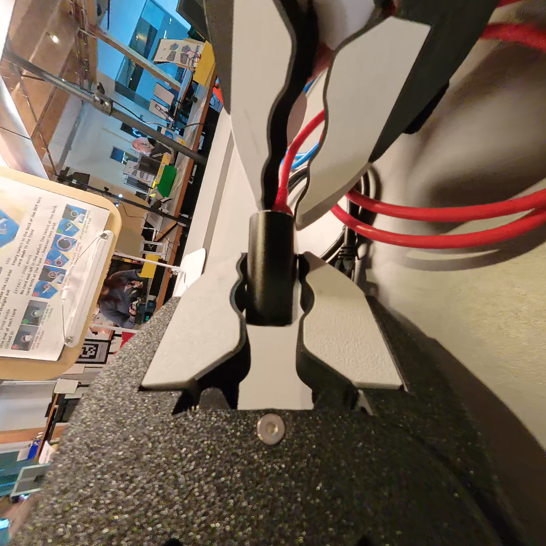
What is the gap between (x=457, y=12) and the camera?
0.217 feet

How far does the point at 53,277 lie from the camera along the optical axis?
40.2 cm

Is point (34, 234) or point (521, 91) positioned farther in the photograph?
point (34, 234)

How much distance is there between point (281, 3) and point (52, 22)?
27.102 feet

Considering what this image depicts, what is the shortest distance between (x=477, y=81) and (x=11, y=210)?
0.609 metres

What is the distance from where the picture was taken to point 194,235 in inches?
21.42

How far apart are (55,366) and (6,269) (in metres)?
0.179

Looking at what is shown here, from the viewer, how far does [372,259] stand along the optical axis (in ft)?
0.508

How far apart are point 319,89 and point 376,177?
0.172 m

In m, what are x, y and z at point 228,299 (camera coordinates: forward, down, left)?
(0.092, 0.010, 0.018)

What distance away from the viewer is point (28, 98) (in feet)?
14.694

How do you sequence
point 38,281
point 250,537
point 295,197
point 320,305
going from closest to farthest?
point 250,537
point 320,305
point 295,197
point 38,281

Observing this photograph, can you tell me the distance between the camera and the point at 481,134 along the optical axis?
122 millimetres

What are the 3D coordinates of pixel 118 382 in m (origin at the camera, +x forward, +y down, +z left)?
(0.062, 0.030, 0.042)

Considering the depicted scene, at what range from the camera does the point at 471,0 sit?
0.210ft

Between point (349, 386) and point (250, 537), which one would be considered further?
point (349, 386)

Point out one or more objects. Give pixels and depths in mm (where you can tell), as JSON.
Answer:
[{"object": "pale worktop", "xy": [472, 310], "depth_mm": 106}, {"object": "blue cord", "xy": [301, 159]}, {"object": "short black switch", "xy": [271, 272], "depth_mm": 94}]

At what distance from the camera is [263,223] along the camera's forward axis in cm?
9.7
